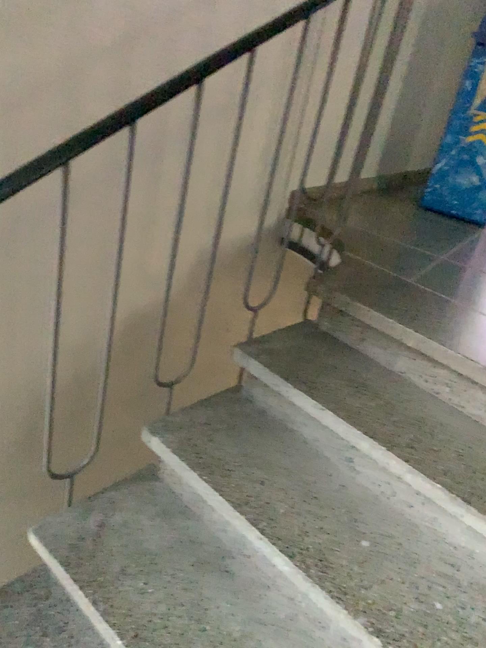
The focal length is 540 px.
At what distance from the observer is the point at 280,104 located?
6.74 ft

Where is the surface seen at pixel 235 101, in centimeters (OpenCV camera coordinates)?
(-2, -74, 185)

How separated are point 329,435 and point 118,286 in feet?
2.75

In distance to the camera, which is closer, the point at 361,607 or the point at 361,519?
the point at 361,607

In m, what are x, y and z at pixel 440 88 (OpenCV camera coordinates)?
(1.25, -1.44, 3.39)

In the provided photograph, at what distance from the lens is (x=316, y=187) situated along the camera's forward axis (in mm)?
2408

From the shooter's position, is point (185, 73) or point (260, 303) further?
point (260, 303)

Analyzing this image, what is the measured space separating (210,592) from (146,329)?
0.98m

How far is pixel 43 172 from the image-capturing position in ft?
4.04

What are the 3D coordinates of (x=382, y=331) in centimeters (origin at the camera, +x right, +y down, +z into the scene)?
(41, 4, 158)

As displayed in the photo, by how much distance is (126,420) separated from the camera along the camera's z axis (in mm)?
2066

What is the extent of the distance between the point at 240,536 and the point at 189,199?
1.11 m

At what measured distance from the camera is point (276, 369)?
1509 millimetres

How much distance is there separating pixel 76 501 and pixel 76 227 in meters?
1.03

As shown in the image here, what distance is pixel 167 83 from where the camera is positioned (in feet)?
5.08

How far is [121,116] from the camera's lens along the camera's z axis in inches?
56.3

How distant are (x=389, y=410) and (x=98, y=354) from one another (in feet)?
3.03

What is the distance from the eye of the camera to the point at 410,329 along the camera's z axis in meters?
1.52

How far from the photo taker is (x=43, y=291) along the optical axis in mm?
1481

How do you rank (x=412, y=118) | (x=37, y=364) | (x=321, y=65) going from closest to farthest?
(x=37, y=364)
(x=321, y=65)
(x=412, y=118)

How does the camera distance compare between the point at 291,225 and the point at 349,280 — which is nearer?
the point at 349,280

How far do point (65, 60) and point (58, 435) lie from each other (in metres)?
1.15

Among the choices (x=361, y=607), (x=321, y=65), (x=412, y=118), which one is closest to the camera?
(x=361, y=607)
